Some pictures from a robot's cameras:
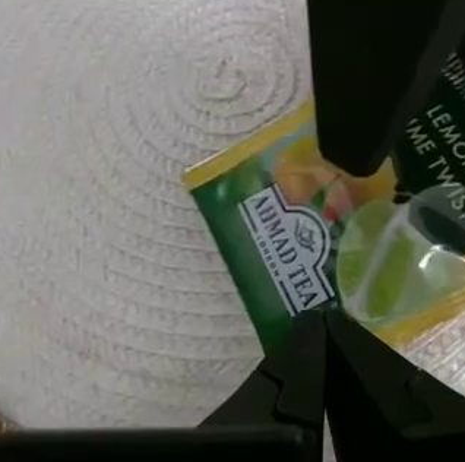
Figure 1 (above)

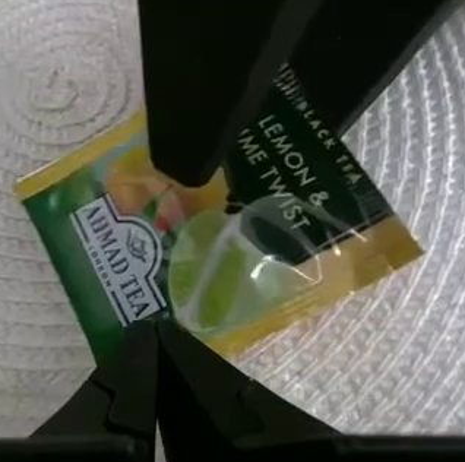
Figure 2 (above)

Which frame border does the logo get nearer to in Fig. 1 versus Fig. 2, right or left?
Right

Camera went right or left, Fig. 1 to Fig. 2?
Right

